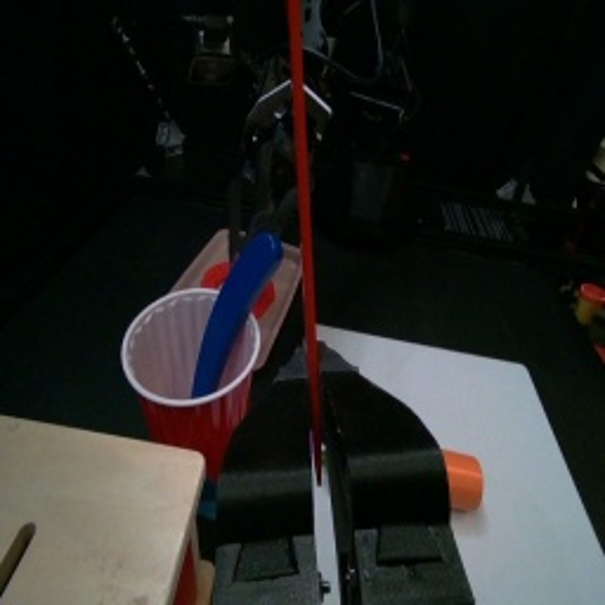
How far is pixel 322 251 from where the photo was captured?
2.019 ft

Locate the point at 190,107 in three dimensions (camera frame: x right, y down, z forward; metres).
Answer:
(-0.259, -0.343, 0.852)

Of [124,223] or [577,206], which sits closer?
[124,223]

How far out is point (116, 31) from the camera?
643mm

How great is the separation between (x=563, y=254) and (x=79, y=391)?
762 millimetres

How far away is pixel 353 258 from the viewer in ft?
1.989

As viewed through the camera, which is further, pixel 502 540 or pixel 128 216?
pixel 128 216

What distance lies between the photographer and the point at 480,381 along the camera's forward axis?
0.439m

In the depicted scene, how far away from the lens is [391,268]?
597 millimetres

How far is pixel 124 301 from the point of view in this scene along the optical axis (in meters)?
0.495

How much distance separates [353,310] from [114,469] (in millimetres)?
363

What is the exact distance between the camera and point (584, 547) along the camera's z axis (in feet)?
1.033

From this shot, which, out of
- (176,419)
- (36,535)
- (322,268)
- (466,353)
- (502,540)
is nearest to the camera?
(36,535)

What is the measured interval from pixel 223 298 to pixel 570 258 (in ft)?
2.108

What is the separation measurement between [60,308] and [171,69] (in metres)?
0.523

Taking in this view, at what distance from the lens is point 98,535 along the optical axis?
0.182 m

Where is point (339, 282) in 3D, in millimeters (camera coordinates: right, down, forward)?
(55, -26, 559)

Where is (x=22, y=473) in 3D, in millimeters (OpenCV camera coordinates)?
(-153, 69, 200)

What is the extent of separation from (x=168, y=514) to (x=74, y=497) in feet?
0.167

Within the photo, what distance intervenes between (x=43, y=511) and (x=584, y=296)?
97.8 centimetres

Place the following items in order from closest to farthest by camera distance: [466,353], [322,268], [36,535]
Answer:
[36,535] → [466,353] → [322,268]

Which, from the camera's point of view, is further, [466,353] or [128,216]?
[128,216]

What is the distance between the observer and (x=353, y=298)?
53.4 centimetres
